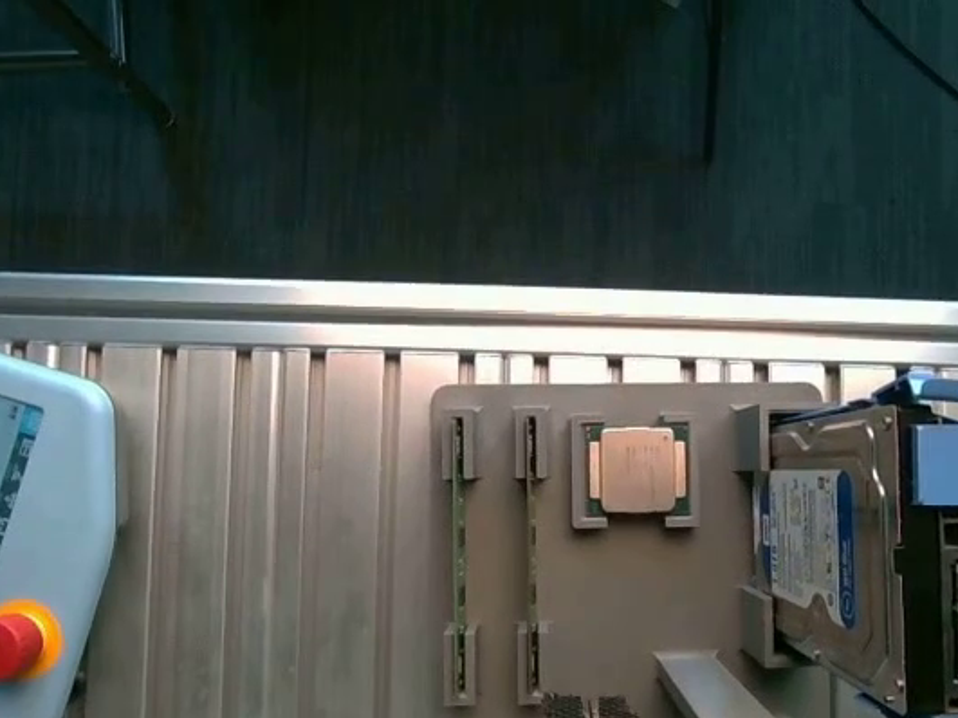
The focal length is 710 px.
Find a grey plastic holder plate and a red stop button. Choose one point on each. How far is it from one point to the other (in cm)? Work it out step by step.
Grey plastic holder plate: at (637, 587), depth: about 37.2 cm
Red stop button: at (11, 635), depth: about 31.1 cm
Offset in the image plane: about 28.4 cm
Depth offset = 37.2 - 31.1 = 6.1 cm
Straight-line distance = sqrt(offset in the image plane^2 + depth offset^2) = sqrt(28.4^2 + 6.1^2) = 29.0 cm
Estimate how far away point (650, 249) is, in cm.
124.6
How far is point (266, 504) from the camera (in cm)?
37.6
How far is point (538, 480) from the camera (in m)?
0.37
